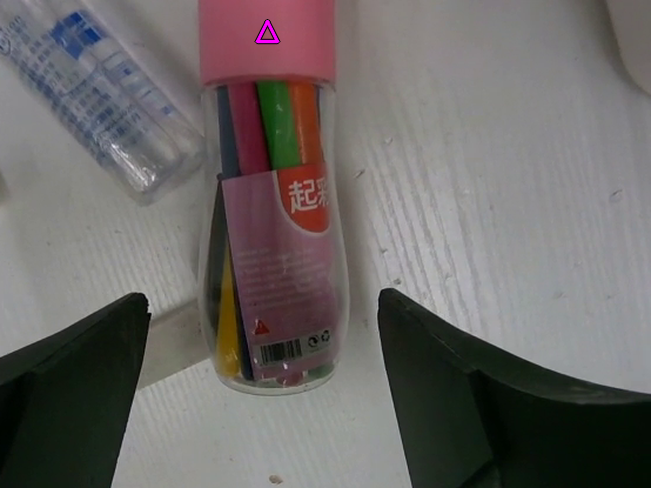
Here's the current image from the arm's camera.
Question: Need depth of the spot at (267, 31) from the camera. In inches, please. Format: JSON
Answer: {"result_in": 4.9}

